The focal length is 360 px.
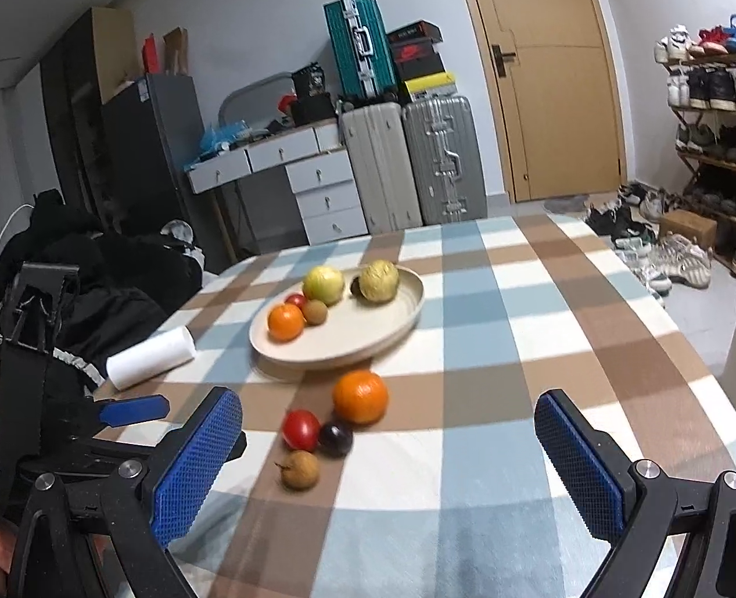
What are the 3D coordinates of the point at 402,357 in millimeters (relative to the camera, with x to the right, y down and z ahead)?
(31, 53, 320)

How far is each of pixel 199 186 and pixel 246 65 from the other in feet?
3.04

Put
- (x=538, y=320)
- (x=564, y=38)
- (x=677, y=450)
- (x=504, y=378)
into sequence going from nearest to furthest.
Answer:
1. (x=677, y=450)
2. (x=504, y=378)
3. (x=538, y=320)
4. (x=564, y=38)

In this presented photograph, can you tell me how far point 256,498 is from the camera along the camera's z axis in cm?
21.1

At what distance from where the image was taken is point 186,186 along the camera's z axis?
1.94 meters

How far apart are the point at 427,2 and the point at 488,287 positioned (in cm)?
221.7

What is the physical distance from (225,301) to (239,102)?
2.07 metres

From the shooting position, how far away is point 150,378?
39.0 centimetres

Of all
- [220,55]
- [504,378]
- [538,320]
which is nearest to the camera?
[504,378]

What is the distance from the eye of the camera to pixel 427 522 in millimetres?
172

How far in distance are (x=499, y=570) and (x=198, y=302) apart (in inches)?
23.80

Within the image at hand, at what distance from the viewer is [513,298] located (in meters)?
0.36

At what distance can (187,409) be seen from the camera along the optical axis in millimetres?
321

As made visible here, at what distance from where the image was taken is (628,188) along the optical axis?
5.634 feet

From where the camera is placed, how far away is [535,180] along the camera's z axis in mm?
2100

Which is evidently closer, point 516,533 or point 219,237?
point 516,533

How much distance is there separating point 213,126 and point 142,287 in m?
1.93

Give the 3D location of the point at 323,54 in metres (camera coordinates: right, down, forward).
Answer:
(-0.304, -1.547, 1.868)

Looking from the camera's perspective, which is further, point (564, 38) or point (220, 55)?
point (220, 55)

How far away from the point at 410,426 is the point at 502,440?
0.219 ft

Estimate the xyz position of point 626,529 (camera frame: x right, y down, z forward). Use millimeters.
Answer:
(49, 45, 44)

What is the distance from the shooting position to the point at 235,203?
2.24 meters
